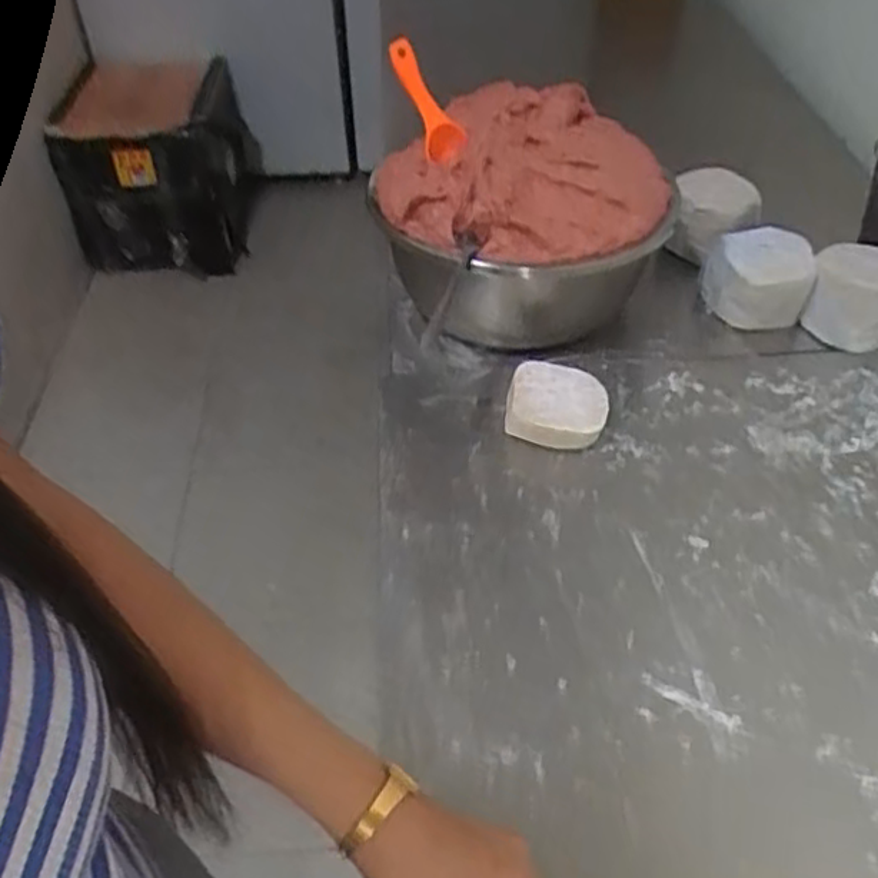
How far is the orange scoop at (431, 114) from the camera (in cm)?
80.8
